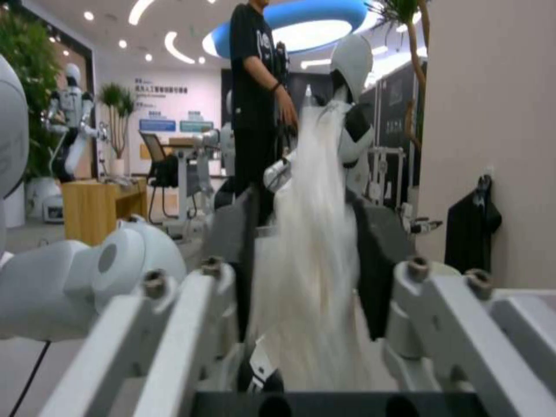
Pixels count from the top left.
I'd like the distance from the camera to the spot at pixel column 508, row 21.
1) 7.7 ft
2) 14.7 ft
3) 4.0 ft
3
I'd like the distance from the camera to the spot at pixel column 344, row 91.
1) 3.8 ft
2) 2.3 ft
1
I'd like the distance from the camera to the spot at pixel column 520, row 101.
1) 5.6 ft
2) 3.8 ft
2
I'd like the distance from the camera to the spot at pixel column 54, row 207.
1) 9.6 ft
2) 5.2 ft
1
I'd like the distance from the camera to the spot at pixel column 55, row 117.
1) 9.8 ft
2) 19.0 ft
1
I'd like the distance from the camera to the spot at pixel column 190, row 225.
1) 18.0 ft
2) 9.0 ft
2
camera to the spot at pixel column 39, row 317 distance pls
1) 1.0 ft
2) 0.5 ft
1
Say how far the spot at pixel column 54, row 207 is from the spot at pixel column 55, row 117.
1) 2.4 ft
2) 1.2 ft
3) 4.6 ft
1
